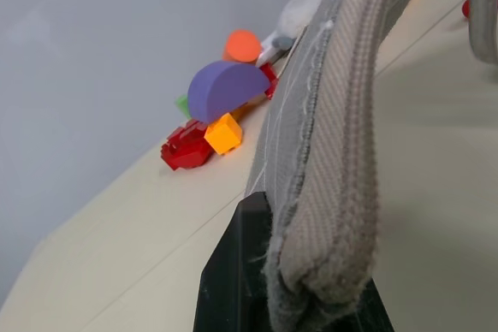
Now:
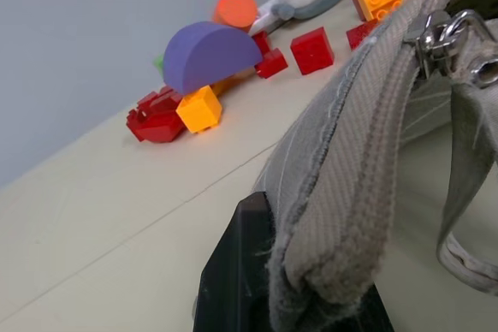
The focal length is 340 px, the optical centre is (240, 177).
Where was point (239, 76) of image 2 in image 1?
[252, 102]
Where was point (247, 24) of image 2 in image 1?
[253, 58]
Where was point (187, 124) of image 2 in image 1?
[215, 147]
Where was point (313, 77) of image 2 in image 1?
hidden
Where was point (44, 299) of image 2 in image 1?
[116, 301]
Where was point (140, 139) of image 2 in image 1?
[174, 168]
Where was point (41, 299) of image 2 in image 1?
[114, 302]
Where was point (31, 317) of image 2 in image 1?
[109, 316]
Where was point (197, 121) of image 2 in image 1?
[223, 144]
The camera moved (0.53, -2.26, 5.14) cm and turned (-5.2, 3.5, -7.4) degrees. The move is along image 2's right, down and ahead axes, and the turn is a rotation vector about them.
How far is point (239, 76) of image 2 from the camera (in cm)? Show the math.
Same point in image 1: (252, 102)
Lens distortion: small
Without the rotation = (252, 102) rotated by (5.2, -3.5, 7.4) degrees = (243, 70)
Disparity in y = 70 − 76 = -6 px, too small to triangulate
Depth ≈ 40.8 cm
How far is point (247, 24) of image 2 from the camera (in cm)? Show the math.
Same point in image 1: (253, 58)
Lens distortion: small
Without the rotation = (253, 58) rotated by (5.2, -3.5, 7.4) degrees = (250, 24)
Disparity in x = 250 − 247 = 3 px, too small to triangulate
Depth ≈ 37.8 cm
